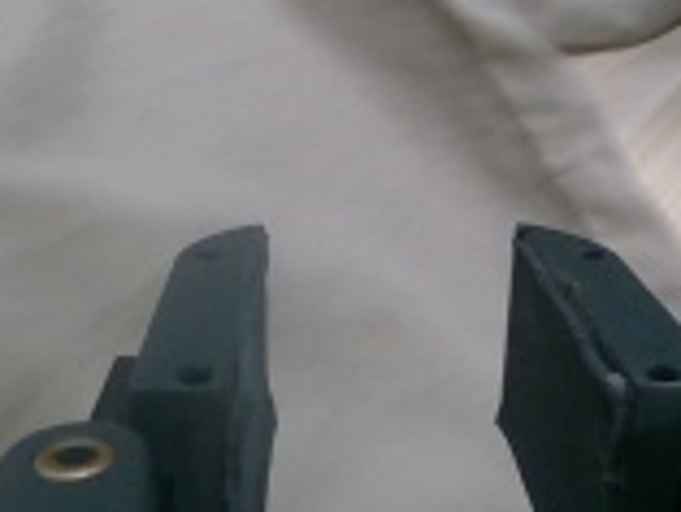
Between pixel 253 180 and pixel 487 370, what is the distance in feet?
0.210

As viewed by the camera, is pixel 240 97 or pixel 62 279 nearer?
pixel 62 279

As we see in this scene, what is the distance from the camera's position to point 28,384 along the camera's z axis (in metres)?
0.155

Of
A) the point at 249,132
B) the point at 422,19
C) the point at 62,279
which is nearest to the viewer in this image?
the point at 62,279

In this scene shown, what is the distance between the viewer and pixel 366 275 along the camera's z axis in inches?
7.89

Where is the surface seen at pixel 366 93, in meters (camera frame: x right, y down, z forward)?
(0.006, -0.040, 0.233)

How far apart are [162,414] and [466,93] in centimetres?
18.5

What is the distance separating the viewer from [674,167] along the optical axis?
0.876ft

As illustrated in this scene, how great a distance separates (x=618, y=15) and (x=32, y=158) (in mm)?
197

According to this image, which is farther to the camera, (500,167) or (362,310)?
(500,167)

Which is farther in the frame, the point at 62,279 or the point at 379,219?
the point at 379,219

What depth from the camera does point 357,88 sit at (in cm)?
23.3

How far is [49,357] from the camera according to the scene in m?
0.160

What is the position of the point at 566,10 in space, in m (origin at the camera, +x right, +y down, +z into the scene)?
(0.067, -0.073, 0.284)

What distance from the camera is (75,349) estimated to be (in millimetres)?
163

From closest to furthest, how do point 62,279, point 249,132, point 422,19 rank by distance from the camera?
point 62,279
point 249,132
point 422,19

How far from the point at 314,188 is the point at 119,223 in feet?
0.153

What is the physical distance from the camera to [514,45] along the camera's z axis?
25.5 centimetres

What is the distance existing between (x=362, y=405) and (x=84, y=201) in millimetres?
66

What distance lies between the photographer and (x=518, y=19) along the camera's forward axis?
0.872 feet

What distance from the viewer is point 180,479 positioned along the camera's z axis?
7.7 cm

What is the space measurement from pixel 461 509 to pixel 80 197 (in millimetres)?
94

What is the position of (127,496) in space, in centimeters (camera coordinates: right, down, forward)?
(-1.6, 1.8, 6.9)
